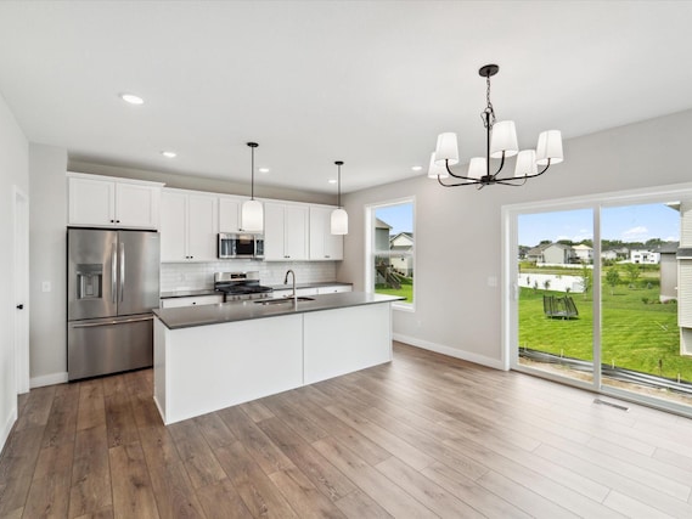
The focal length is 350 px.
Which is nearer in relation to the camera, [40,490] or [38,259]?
[40,490]

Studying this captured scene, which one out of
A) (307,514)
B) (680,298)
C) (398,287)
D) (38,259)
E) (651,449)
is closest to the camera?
(307,514)

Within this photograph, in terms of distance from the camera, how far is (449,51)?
2.10 meters

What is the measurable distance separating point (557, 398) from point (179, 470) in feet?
11.2

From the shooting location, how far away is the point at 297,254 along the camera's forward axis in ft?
20.6

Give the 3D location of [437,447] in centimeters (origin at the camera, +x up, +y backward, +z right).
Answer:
(-140, -255, 68)

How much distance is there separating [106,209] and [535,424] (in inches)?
204

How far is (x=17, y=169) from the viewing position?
3.31m

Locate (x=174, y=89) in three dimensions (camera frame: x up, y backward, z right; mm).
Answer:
(1278, -2635, -1283)

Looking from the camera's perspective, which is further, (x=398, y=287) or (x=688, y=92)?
(x=398, y=287)

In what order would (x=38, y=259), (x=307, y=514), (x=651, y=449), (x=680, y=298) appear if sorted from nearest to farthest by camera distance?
(x=307, y=514), (x=651, y=449), (x=680, y=298), (x=38, y=259)

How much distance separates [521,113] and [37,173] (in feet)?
16.5

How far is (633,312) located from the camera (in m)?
3.36

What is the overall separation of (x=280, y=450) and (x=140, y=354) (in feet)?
9.21

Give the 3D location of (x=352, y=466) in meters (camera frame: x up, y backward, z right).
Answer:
(-1.41, -2.36, 0.04)

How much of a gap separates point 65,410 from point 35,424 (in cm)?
28

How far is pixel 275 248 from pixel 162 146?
8.04 ft

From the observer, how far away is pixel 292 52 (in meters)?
2.15

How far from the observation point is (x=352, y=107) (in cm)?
295

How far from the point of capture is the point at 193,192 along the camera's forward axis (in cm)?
519

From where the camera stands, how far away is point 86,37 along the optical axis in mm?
2026

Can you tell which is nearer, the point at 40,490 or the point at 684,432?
the point at 40,490

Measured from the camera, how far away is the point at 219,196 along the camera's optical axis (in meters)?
5.38
